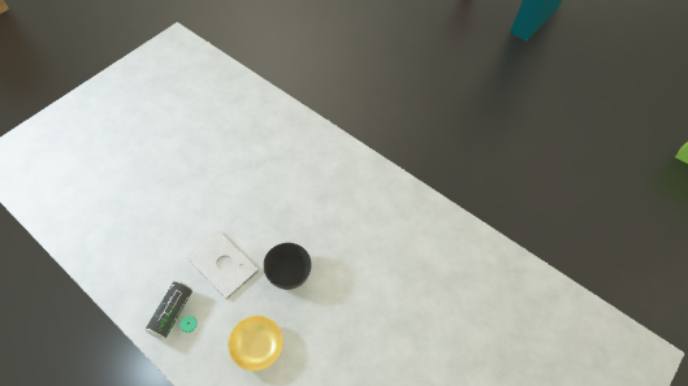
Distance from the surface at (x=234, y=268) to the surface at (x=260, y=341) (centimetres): 19.7 cm
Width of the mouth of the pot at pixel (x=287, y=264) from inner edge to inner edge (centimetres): 11.6 cm
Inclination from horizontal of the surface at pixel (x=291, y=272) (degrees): 0 degrees
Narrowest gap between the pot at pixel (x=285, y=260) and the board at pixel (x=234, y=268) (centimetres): 2.5 cm
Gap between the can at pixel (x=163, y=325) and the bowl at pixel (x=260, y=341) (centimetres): 13.7 cm
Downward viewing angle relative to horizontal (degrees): 57 degrees
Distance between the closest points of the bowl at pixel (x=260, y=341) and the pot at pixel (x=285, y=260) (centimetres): 7.5 cm
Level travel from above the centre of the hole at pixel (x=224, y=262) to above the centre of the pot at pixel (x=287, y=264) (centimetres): 16.6 cm
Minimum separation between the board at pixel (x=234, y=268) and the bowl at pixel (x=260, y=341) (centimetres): 8.0 cm
